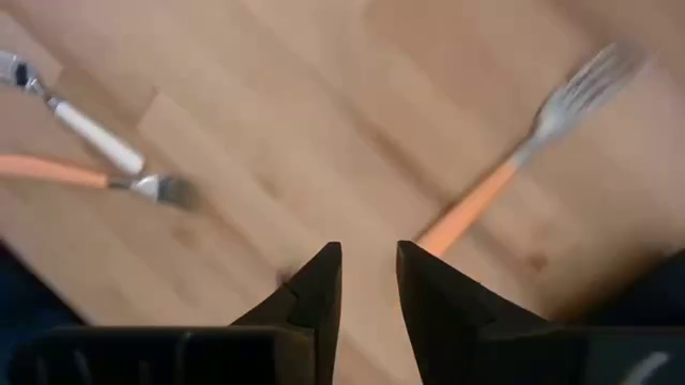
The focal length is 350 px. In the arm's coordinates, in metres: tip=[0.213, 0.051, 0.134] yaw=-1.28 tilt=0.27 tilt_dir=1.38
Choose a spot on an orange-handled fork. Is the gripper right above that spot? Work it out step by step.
Orange-handled fork: at (595, 83)
Spot straight below the gripper: (403, 173)
Offset right in the image ≈ 0.114 m
Offset up in the image ≈ 0.060 m
Image right, in the arm's axes = (cos(yaw), sin(yaw)) = (cos(-1.28), sin(-1.28)) = (0.287, -0.958)
Image up, in the arm's axes = (-sin(yaw), cos(yaw)) = (0.958, 0.287)
Move = offset right × image right + offset up × image up = 0.114 × (0.287, -0.958) + 0.060 × (0.958, 0.287) = (0.090, -0.092) m
Target = tip + move = (0.213, 0.051) + (0.090, -0.092) = (0.303, -0.041) m
Distance to move = √(0.090² + (-0.092)²) = 0.129 m
Lined up (within 0.02 m)? 0.129 ≥ 0.02, so no
